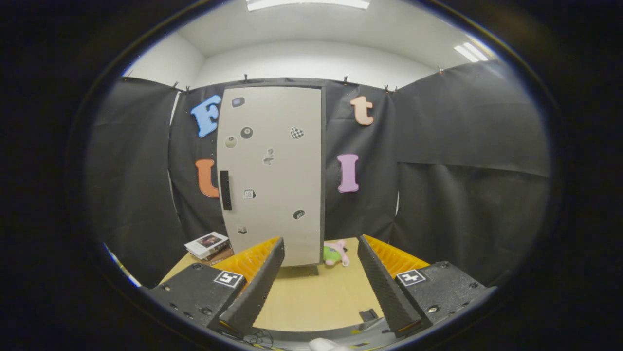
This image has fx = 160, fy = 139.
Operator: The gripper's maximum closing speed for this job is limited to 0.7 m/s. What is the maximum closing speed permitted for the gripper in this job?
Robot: 0.7 m/s
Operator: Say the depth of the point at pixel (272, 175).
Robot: 52.7 cm
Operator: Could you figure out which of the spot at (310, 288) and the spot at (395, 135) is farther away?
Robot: the spot at (395, 135)
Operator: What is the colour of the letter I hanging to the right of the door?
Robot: The letter I is light purple.
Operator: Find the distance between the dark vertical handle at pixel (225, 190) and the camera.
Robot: 49.1 cm
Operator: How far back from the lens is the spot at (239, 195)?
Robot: 51.4 cm
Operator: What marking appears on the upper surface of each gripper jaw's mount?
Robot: Each mount bears a square black-and-white marker.
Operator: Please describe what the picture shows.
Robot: The picture shows a two-jawed gripper facing a light-coloured cabinet-like door with stickers, set on a wooden table and surrounded by dark curtains with large colourful letters.
